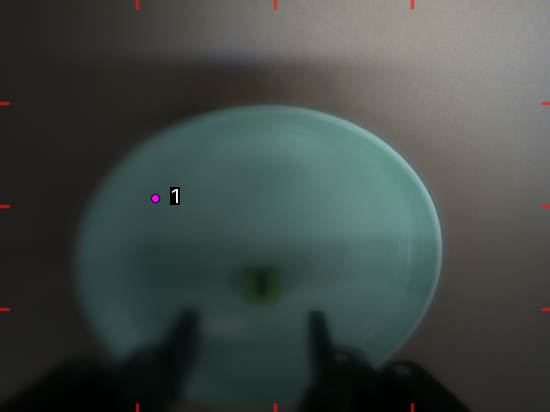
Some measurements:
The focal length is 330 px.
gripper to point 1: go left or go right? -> left
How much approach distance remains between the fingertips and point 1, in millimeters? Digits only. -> 20
